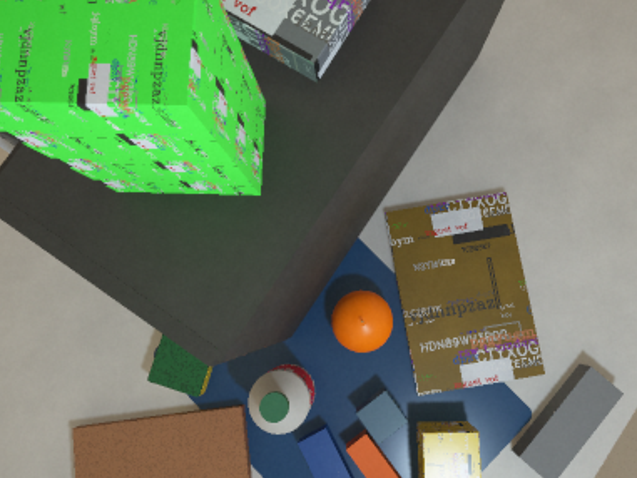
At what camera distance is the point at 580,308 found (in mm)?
821

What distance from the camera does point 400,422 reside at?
0.775 metres

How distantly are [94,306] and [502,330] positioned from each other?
517 millimetres

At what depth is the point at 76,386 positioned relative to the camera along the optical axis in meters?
0.848

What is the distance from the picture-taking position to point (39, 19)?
24.7 cm

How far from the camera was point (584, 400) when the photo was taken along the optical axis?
2.520ft

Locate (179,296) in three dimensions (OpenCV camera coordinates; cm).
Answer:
(-8.6, 3.6, 41.4)

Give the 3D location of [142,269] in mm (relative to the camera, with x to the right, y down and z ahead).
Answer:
(-110, 19, 418)

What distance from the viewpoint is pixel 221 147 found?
0.978 ft

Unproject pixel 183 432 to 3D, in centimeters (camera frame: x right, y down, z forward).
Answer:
(-16.3, 23.2, 81.2)

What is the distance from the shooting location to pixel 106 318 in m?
0.855

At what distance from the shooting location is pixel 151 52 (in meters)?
0.243

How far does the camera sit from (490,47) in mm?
866
